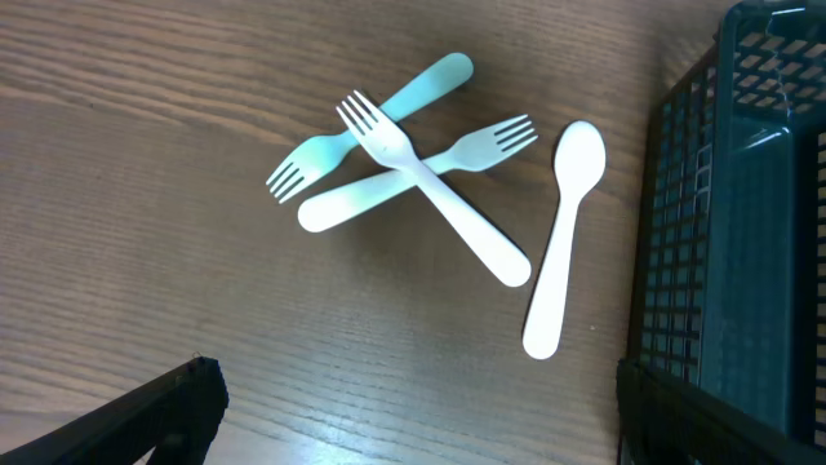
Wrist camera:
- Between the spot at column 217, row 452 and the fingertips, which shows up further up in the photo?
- In the photo, the fingertips appear further up.
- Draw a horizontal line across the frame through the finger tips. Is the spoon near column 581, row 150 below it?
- No.
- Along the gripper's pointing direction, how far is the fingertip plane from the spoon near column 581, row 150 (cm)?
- About 21 centimetres.
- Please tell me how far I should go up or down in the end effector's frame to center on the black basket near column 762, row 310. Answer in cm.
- You'd move 9 centimetres down.
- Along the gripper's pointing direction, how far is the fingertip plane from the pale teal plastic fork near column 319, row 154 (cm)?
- About 19 centimetres.
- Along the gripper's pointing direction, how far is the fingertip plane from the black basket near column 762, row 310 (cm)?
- About 15 centimetres.
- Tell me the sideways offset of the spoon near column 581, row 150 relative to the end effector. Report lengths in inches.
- About 4 inches to the right.
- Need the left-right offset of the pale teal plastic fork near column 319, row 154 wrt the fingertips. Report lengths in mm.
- Approximately 61 millimetres to the left.
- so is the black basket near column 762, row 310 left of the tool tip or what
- no
